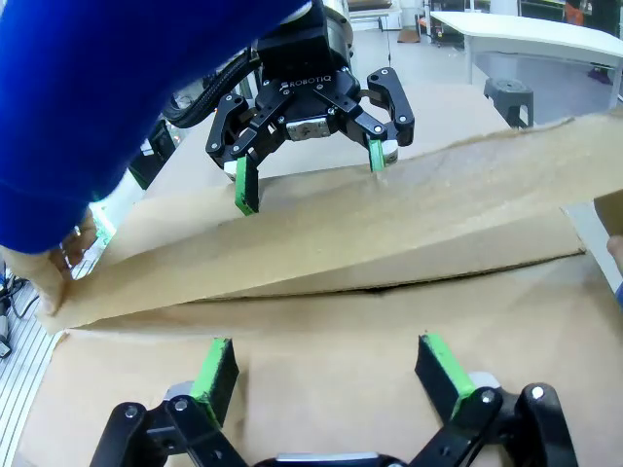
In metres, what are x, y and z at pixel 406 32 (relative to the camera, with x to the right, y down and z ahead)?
(1.275, -2.836, 4.068)

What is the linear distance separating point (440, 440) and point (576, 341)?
0.109 metres

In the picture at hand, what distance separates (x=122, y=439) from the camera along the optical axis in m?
0.080

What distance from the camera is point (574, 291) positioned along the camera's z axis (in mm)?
151

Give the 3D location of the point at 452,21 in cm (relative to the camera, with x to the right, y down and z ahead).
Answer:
(55.7, -87.6, 113.1)

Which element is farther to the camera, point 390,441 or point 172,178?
point 172,178

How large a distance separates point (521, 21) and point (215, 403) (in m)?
1.750

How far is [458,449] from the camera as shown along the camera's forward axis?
78mm

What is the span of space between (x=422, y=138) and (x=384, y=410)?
0.437 m

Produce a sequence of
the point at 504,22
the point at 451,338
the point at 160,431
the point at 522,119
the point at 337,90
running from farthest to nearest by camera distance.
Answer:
the point at 522,119
the point at 504,22
the point at 337,90
the point at 451,338
the point at 160,431

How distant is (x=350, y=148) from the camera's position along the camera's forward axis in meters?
0.495

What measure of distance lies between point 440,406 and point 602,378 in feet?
0.286

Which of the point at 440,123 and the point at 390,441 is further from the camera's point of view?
the point at 440,123

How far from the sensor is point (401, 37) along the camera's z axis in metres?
3.970

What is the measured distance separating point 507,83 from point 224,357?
206.4cm

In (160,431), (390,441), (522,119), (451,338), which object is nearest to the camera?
(160,431)

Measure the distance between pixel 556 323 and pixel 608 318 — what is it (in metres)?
0.036

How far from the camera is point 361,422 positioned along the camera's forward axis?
0.134 m

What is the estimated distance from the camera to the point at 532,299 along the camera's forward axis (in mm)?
158

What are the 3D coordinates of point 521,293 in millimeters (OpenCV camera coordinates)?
(112, 28, 165)

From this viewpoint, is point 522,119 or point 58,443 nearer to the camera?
point 58,443

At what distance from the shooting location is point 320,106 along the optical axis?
246mm

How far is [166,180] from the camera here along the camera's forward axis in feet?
1.735
